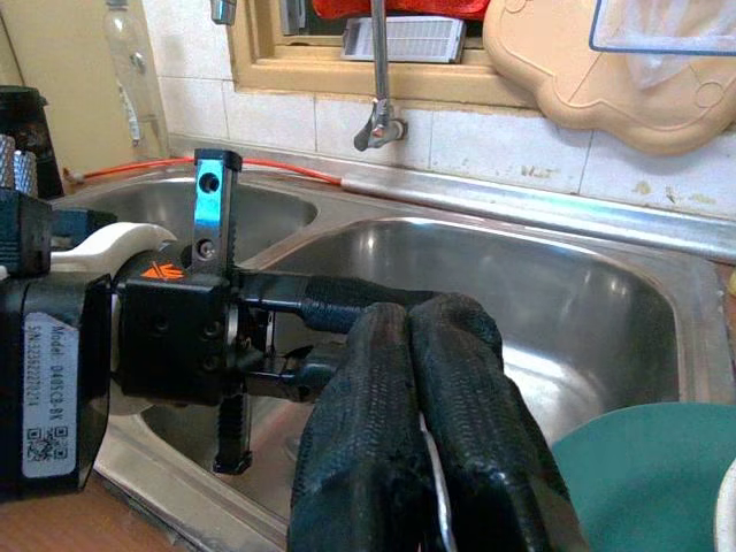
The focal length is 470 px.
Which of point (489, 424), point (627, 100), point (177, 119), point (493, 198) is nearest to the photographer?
point (489, 424)

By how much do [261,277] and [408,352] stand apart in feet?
0.28

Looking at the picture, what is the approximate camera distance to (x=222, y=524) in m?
0.20

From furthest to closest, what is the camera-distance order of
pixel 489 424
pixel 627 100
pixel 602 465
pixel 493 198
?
pixel 493 198
pixel 627 100
pixel 602 465
pixel 489 424

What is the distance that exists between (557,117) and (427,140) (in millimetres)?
160

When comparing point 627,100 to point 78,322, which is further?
point 627,100

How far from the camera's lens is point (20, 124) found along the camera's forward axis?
1.947 ft

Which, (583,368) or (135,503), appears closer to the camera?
(135,503)

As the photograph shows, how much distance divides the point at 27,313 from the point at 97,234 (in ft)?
0.16

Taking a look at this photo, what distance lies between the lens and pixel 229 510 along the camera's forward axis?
0.21 meters

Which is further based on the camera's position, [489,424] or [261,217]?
[261,217]

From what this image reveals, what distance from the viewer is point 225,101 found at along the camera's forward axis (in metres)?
0.75

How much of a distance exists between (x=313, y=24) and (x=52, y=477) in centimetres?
71.6

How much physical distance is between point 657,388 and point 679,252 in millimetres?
172

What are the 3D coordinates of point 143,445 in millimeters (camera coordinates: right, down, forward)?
(-118, 91, 244)

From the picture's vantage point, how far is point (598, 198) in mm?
500

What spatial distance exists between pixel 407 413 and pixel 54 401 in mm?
84

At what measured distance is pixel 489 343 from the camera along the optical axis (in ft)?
0.27

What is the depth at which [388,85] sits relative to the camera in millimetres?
546

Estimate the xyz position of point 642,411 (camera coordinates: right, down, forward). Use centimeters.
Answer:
(12.6, 6.4, 21.2)

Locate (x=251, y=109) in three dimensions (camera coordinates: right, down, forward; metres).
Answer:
(-0.182, -0.254, 0.723)

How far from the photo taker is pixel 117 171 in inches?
28.47

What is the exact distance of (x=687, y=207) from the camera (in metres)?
0.46
